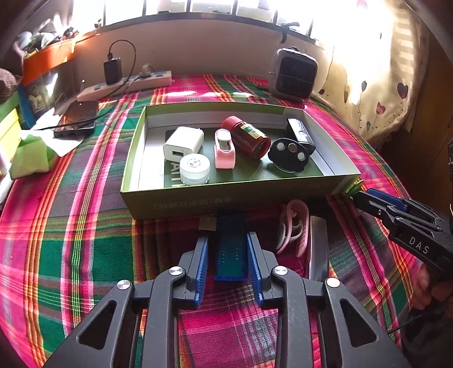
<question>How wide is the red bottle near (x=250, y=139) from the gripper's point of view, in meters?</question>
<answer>Roughly 0.029 m.</answer>
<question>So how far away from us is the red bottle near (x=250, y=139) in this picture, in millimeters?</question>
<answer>Roughly 173 mm.</answer>
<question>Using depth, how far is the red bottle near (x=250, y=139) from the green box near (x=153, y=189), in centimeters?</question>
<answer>Roughly 11.1 cm.</answer>
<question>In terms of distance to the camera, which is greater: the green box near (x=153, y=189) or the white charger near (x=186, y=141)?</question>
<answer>The white charger.</answer>
